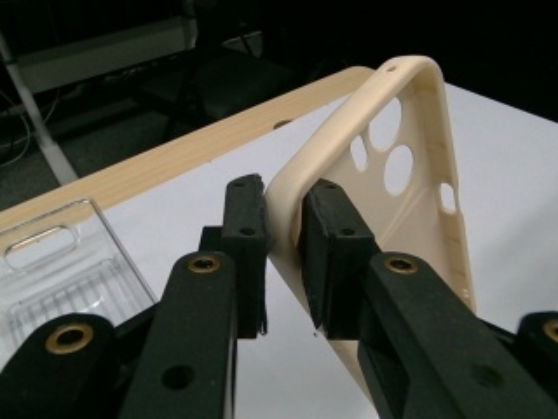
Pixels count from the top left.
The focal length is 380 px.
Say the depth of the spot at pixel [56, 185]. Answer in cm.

about 139.1 cm

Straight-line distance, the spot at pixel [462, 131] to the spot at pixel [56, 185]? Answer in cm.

about 140.3 cm

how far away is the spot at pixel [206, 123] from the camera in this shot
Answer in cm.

about 97.0 cm

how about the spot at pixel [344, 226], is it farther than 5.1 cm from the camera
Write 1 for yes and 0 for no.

1

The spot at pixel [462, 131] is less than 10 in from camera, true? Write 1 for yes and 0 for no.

0

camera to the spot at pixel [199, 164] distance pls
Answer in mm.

about 473 mm

